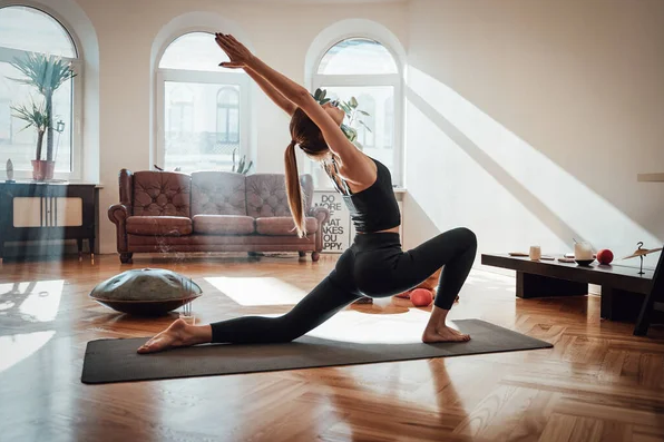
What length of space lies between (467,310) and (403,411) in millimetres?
1888

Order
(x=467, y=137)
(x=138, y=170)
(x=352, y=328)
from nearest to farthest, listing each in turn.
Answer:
(x=352, y=328), (x=467, y=137), (x=138, y=170)

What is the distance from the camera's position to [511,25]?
522cm

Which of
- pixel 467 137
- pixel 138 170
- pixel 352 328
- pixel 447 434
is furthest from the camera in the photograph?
pixel 138 170

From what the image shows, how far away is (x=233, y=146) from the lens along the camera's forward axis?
24.9ft

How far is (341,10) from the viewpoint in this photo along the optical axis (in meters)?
7.27

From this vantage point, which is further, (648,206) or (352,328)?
(648,206)

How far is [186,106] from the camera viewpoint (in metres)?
7.43

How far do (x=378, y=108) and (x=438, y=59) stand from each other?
1348 millimetres

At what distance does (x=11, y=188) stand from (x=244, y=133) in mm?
2788

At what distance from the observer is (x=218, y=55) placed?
7545 millimetres

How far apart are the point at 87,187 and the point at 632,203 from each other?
507 centimetres

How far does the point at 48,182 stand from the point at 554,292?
5073 mm

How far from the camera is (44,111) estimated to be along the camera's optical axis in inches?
253

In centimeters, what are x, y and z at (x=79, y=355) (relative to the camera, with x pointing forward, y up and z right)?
(226, -51, -95)

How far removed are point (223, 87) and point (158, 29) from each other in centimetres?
102

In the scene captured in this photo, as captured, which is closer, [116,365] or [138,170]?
[116,365]

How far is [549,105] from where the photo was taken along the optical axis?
4718 millimetres

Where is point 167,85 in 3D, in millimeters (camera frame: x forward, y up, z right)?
(7350, 1667, -2015)

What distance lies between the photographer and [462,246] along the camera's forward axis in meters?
2.32

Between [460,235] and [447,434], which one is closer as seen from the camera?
[447,434]

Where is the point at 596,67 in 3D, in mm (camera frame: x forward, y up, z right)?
(4233, 1086, 1869)

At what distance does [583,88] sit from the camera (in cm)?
436
